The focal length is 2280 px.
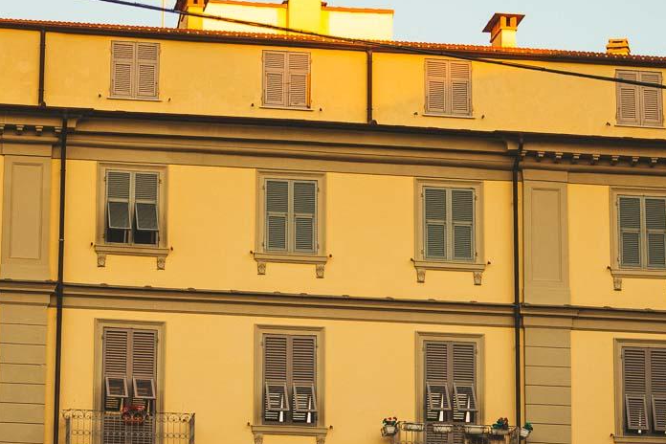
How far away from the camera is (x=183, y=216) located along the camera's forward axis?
47.5 meters

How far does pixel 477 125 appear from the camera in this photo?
161ft

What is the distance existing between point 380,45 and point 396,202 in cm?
334

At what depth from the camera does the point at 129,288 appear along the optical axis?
1846 inches

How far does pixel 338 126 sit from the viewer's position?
1892 inches

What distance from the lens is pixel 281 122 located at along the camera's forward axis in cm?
4786

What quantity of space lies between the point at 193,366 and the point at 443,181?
6741mm

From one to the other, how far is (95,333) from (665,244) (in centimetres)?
1230

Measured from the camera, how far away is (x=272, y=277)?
47.5m

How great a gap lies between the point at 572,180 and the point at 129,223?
9.49 metres

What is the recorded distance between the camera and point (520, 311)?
4784cm

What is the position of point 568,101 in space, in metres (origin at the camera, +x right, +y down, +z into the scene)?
(5.08, -2.59, 49.44)

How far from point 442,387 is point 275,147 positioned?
20.1 ft

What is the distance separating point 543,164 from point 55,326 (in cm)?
1095

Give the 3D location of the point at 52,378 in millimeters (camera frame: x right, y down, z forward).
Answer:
(-5682, 3162, 46081)

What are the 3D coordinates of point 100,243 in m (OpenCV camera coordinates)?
(-4.78, 0.44, 47.04)

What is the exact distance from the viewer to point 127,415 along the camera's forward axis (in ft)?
150

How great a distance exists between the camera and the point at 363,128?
1900 inches
